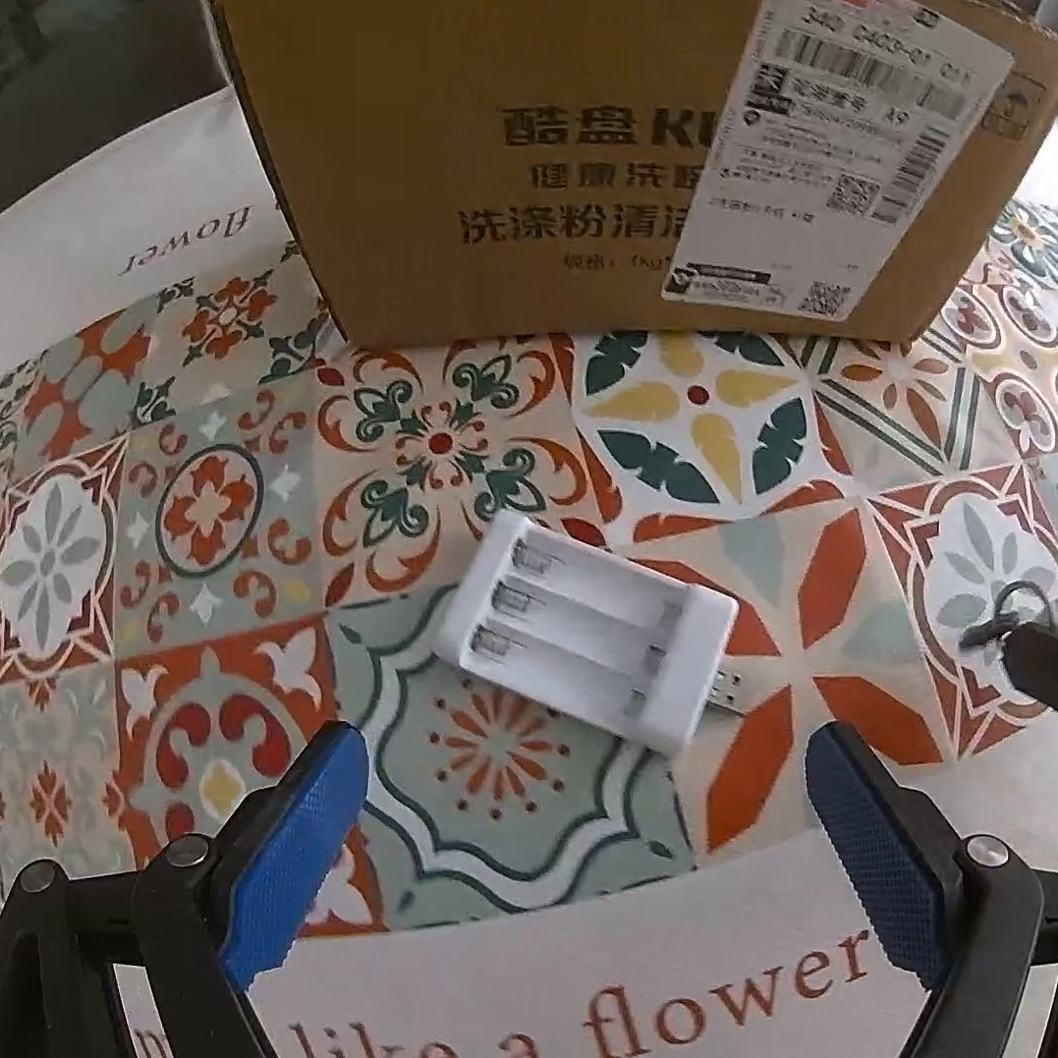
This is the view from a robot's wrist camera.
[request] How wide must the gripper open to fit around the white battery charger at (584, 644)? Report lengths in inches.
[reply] approx. 2 in
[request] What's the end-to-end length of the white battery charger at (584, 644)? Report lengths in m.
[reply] approx. 0.08 m
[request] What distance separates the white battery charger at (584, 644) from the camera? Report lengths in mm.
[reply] approx. 171 mm
